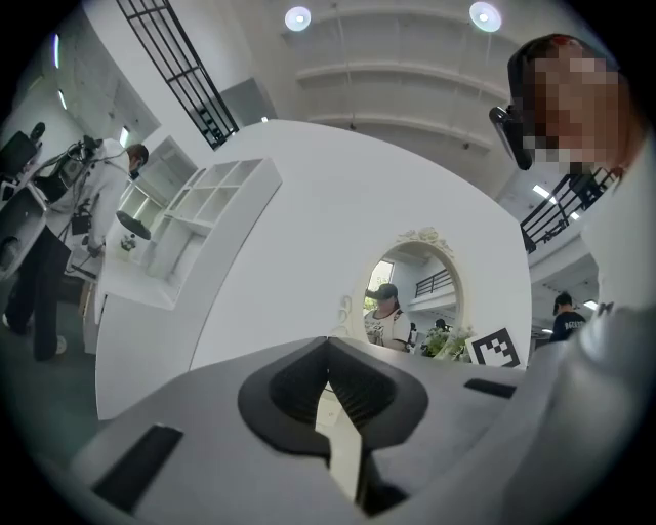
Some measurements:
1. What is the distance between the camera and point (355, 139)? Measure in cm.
About 130.6 centimeters.
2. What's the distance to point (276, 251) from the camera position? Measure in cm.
About 89.9 centimeters.
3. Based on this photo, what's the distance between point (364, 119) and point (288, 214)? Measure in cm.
About 437.3 centimeters.
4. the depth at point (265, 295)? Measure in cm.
About 79.6 centimeters.
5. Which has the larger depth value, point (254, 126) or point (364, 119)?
Point (364, 119).
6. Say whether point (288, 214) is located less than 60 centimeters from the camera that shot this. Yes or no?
No.
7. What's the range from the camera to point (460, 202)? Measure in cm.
About 84.7 centimeters.
